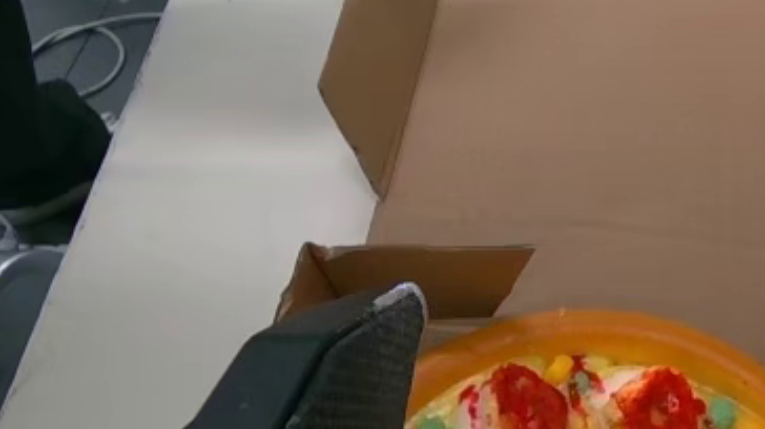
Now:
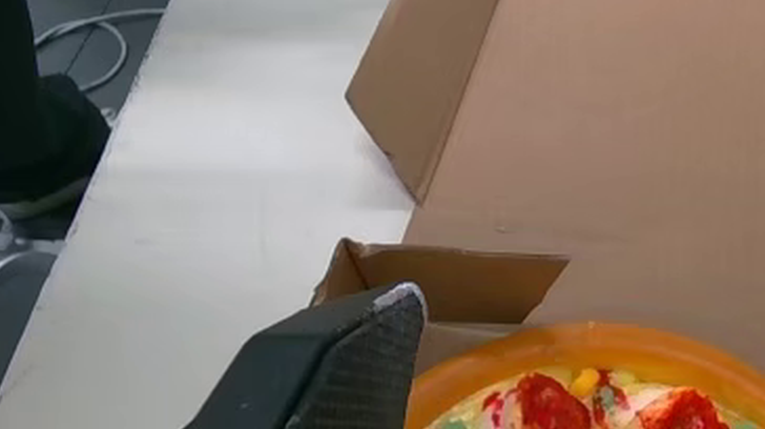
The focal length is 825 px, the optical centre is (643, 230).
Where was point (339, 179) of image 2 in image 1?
[300, 185]
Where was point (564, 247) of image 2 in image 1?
[529, 235]
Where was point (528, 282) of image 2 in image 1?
[496, 274]
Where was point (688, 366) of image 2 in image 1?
[660, 346]
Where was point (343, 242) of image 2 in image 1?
[307, 246]
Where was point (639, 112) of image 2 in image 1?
[597, 98]
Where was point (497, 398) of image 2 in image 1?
[472, 391]
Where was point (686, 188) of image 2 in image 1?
[648, 170]
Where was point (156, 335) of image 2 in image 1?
[124, 354]
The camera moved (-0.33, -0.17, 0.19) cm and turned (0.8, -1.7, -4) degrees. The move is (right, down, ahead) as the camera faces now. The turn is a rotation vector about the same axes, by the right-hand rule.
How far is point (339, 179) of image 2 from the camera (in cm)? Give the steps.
Match in image 1: (300, 185)
Lens distortion: small
Corrected for the turn = (300, 185) rotated by (-0.8, 1.7, 4) degrees = (332, 174)
Disparity in x = 332 - 339 = -7 px, too small to triangulate
Depth by eye ≈ 29.6 cm
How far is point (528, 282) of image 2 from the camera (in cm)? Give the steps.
Match in image 1: (496, 274)
Lens distortion: small
Corrected for the turn = (496, 274) rotated by (-0.8, 1.7, 4) degrees = (518, 276)
Disparity in x = 518 - 528 = -10 px
Pixels from centre = 518 - 643 = -125 px
Depth = (focal length * move right - pixels from centre * move ahead) / disparity = (825 * (-0.33) - (-125) * 0.19) / (-10) = (-272.25 - (-23.75)) / (-10) = -248.5 / (-10) = 24.9 cm
